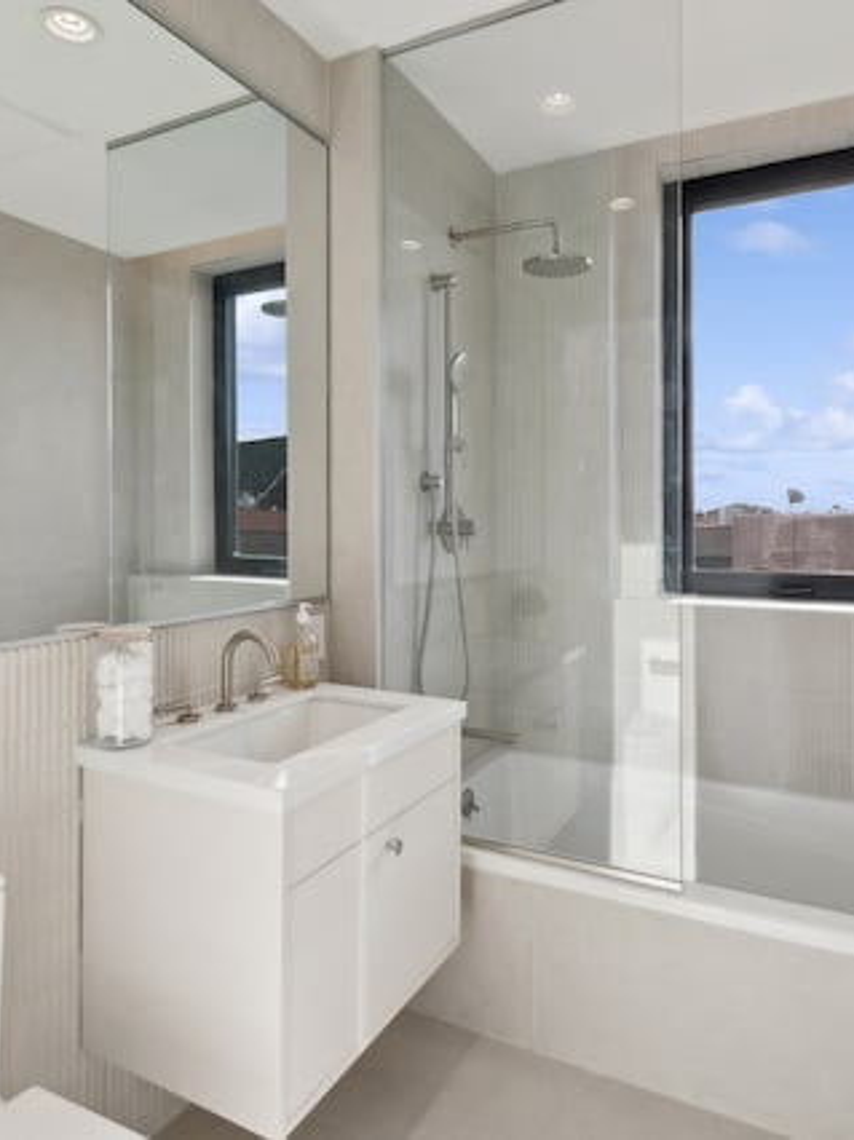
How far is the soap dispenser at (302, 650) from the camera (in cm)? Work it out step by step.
Edges: (310, 601), (299, 688)
True size ≈ 22.1 cm
Apparent size = √((310 − 299)² + (688 − 601)²) = 88 px
Focal length ≈ 750 px
Depth = focal length × true size ÷ apparent size = 750 × 22.1 ÷ 88 = 188.4 cm
